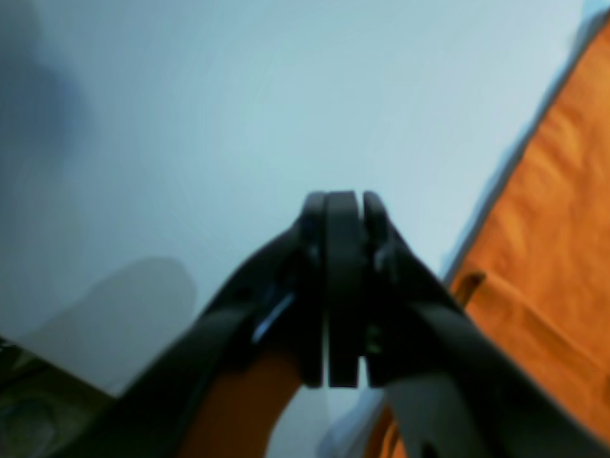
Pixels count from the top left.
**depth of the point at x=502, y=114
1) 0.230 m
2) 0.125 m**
1) 0.230 m

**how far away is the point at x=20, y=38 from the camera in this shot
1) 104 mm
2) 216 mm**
2) 216 mm

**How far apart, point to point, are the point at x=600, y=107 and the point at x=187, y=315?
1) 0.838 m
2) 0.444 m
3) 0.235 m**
3) 0.235 m

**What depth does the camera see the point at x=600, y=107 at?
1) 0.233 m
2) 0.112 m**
1) 0.233 m

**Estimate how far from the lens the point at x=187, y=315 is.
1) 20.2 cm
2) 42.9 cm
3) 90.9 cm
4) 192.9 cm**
1) 20.2 cm

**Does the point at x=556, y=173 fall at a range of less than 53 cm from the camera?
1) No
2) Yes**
2) Yes

